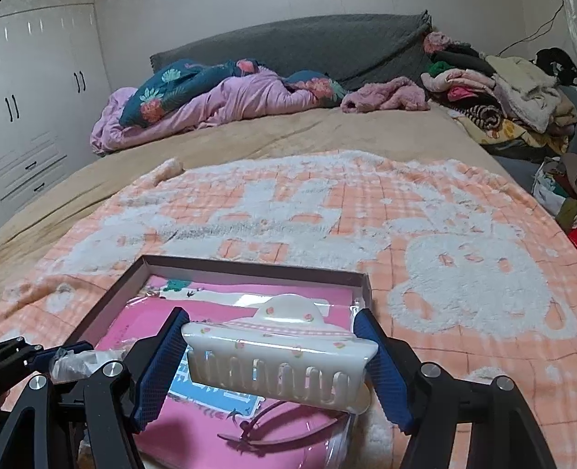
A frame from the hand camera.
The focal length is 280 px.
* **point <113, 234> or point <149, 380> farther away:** point <113, 234>
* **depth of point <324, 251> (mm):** 382
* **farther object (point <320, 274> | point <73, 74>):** point <73, 74>
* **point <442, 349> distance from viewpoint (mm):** 223
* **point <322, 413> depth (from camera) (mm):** 196
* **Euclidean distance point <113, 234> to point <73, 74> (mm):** 2508
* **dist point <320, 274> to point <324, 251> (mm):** 85
